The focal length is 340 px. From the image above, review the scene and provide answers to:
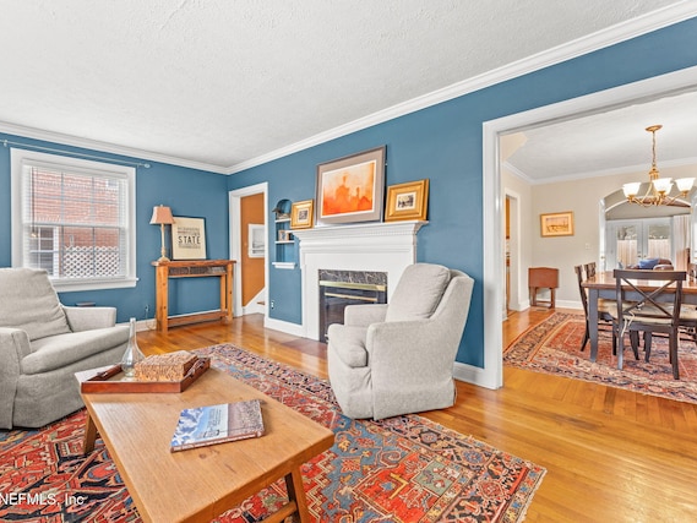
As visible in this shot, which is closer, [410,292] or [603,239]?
[410,292]

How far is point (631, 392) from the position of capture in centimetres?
258

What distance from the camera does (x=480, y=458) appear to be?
1.74 meters

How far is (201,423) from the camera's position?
122cm

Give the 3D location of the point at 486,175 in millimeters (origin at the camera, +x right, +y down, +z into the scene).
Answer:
(1074, -668, 2705)

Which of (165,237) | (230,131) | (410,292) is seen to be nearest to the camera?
(410,292)

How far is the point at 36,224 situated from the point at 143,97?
2.16 m

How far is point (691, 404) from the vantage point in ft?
7.78

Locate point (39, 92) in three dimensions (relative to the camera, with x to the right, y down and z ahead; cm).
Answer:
(-257, -141, 280)

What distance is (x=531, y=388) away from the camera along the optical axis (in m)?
2.66

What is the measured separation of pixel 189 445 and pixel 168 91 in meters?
2.84

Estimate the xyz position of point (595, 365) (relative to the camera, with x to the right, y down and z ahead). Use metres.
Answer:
(2.23, 0.94, 3.16)

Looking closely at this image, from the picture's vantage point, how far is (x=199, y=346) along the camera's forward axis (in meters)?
3.80

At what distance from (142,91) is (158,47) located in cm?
75

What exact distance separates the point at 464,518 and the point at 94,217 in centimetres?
485

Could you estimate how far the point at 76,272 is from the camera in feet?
13.3

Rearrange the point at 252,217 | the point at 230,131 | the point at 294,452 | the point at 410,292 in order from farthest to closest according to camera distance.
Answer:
1. the point at 252,217
2. the point at 230,131
3. the point at 410,292
4. the point at 294,452

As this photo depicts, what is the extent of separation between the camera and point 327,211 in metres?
3.92

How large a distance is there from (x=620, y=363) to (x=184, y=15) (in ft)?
13.6

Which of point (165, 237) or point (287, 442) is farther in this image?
point (165, 237)

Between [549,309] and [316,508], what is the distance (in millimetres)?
6028

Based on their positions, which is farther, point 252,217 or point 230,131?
point 252,217

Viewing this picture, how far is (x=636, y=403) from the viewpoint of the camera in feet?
7.87
